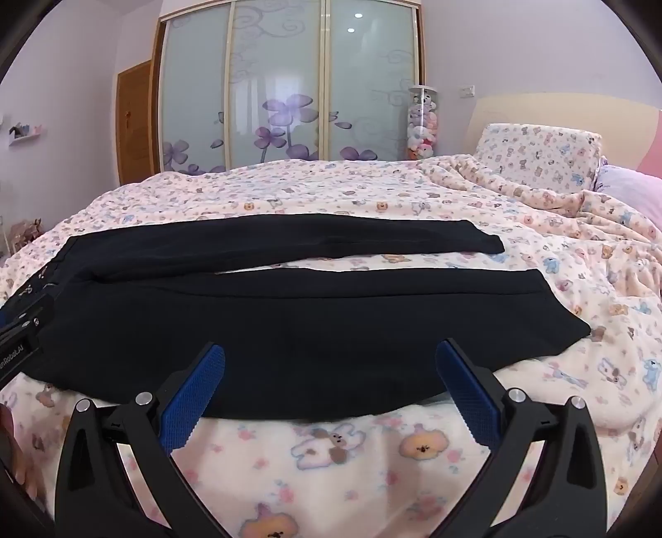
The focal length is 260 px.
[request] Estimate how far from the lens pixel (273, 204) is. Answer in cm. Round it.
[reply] about 53cm
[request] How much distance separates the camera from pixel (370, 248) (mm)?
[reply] about 338mm
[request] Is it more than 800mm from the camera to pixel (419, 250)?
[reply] nope
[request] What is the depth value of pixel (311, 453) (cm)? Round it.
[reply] about 11cm
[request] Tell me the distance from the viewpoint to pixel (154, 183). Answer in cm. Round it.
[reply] about 87cm
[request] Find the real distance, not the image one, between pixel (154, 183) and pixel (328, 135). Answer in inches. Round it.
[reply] about 61in
